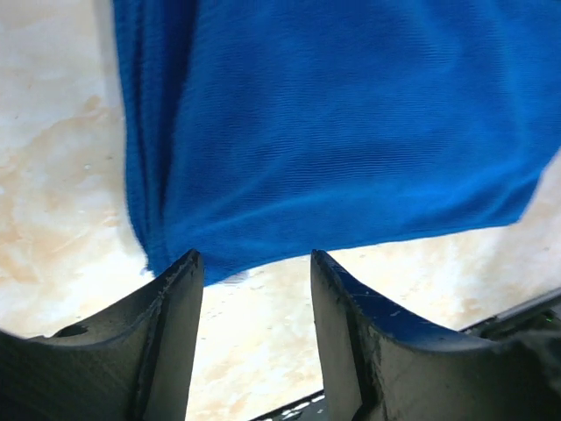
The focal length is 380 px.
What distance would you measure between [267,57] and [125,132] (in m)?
0.07

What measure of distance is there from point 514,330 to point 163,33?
1.659 feet

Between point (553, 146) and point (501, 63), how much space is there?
0.11 meters

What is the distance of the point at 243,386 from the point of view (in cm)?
28.2

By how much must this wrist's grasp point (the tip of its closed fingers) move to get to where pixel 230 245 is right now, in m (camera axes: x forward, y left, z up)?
(0.044, 0.016, 0.002)

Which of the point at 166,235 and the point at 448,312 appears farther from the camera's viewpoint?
the point at 448,312

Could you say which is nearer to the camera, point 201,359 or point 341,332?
point 341,332

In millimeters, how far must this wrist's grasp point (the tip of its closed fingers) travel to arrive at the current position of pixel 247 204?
39

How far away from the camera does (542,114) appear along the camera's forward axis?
0.26 meters

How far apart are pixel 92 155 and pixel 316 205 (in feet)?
0.37

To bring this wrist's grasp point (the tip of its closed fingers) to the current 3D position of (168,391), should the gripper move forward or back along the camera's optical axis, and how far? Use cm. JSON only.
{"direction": "back", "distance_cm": 6.1}

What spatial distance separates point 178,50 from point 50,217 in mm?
85

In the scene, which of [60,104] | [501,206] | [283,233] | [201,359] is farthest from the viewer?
[501,206]

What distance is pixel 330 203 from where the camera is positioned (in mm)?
208

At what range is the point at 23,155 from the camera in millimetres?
134

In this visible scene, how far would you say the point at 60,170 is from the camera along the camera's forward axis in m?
0.14

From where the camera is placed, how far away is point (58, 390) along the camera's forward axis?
0.04 m

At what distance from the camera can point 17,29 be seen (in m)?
0.12

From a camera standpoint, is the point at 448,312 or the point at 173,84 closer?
the point at 173,84

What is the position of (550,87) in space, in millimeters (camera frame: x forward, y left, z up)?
(254, -174, 80)

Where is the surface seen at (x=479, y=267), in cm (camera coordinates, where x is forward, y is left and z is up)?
(36.5, -18.6, -5.4)

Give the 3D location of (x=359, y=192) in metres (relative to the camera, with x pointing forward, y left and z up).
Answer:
(0.213, -0.043, 0.010)

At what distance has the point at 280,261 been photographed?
230 millimetres

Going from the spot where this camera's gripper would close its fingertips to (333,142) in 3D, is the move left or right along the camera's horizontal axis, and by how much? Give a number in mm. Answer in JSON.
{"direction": "right", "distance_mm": 36}

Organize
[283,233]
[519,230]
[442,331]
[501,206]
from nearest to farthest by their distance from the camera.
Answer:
[442,331]
[283,233]
[501,206]
[519,230]

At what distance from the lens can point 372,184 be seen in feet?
0.70

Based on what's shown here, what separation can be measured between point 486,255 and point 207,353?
269mm
